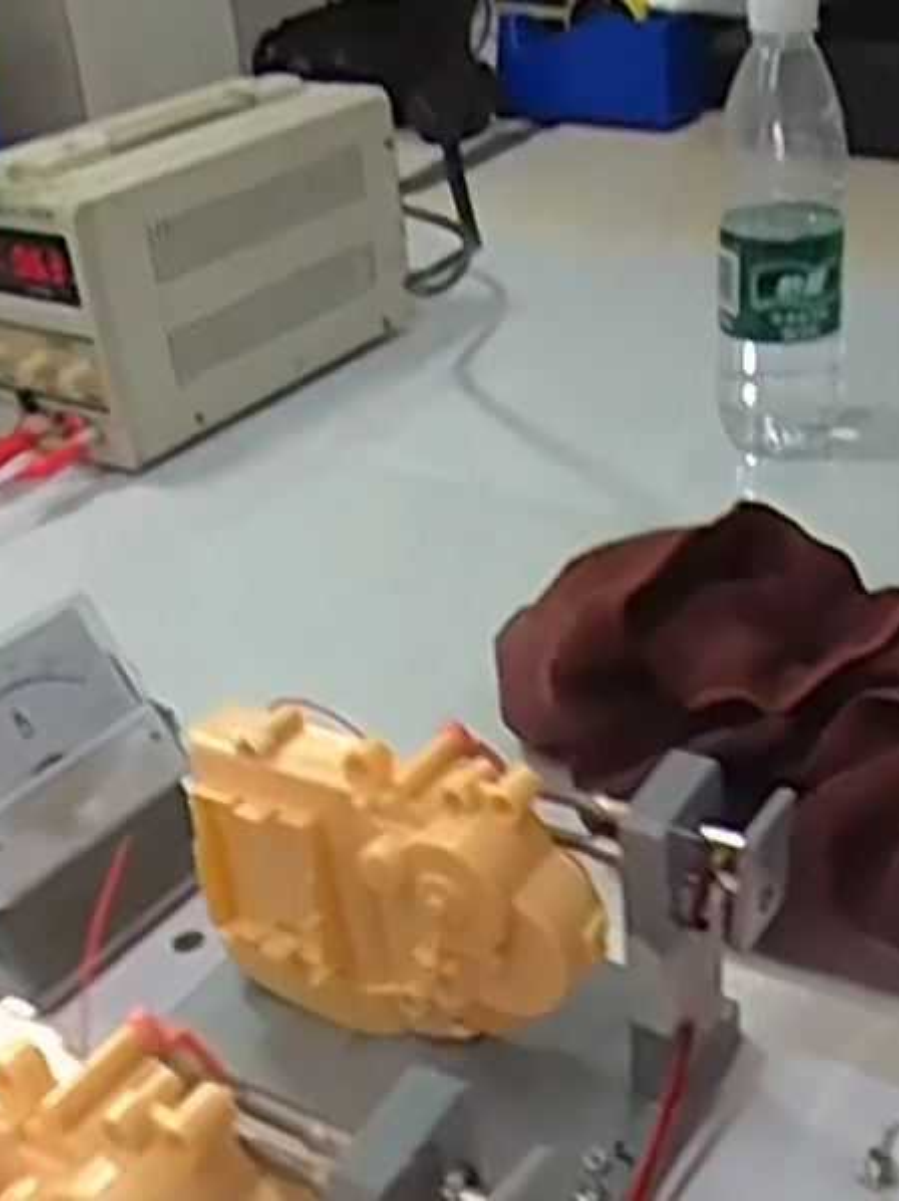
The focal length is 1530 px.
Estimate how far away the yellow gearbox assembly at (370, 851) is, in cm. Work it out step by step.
Edge pixels: (197, 875), (591, 878)
Physical span ~ 8.5 cm
Span in the image = sqrt((591 - 197)**2 + (878 - 875)**2) = 394 px
Depth = focal length * physical span / span in the image = 1530 * 8.5 / 394 = 33.0 cm
